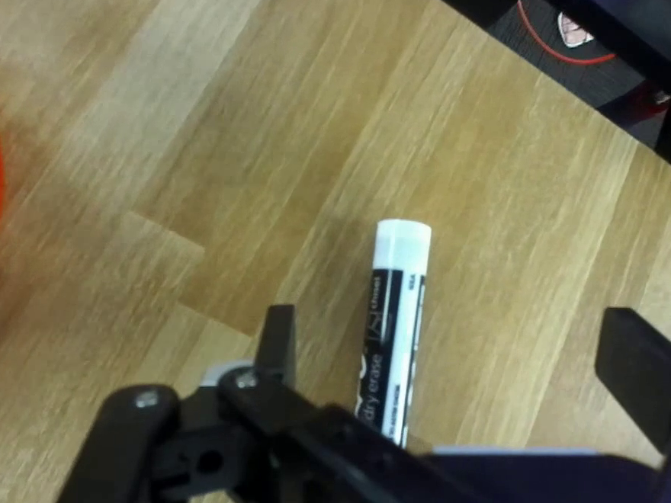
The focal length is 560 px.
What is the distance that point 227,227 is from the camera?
0.184 meters

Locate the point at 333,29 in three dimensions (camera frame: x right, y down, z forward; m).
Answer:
(-0.001, -0.080, 0.203)

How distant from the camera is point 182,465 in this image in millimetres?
111

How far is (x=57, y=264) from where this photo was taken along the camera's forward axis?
0.169m

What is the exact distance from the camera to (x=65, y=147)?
173 millimetres

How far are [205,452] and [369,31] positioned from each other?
0.158 metres

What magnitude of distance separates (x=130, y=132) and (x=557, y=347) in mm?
171

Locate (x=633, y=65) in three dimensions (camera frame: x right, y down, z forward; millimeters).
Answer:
(132, -82, 246)

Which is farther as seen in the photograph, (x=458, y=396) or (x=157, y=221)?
(x=458, y=396)

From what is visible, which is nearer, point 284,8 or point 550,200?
point 284,8

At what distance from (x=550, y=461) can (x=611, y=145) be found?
7.06 inches

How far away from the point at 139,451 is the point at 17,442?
0.092 meters

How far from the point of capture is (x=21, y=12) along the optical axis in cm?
17.3

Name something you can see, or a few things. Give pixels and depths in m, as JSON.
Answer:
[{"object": "dry-erase marker", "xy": [396, 328], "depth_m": 0.175}, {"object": "worktop", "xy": [505, 209], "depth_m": 0.215}]

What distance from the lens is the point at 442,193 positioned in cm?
20.8

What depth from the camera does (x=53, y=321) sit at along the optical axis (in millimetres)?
167

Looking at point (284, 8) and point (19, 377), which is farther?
point (284, 8)

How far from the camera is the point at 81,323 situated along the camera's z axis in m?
0.169
